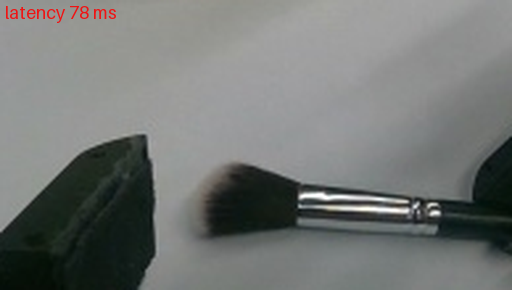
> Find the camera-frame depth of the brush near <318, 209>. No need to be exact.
about 189mm
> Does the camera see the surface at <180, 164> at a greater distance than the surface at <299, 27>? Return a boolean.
false
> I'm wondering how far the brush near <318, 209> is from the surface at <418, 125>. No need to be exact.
about 62mm
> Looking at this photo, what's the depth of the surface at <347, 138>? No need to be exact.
about 219mm
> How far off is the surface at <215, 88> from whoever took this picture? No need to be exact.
about 238mm
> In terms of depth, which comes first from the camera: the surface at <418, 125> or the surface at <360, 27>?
the surface at <418, 125>
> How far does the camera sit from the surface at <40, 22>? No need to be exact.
about 269mm
